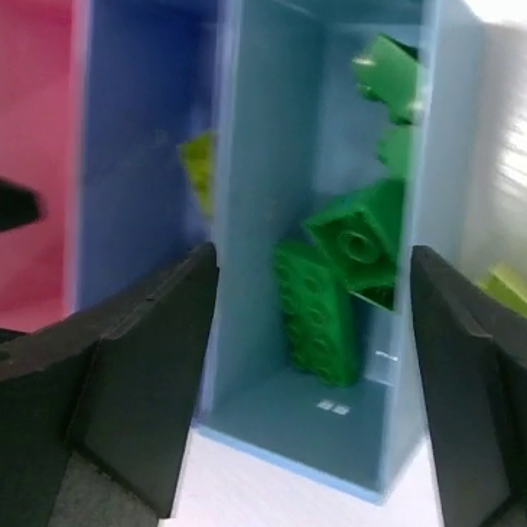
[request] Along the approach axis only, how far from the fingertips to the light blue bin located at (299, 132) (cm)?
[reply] It's 9.3 cm.
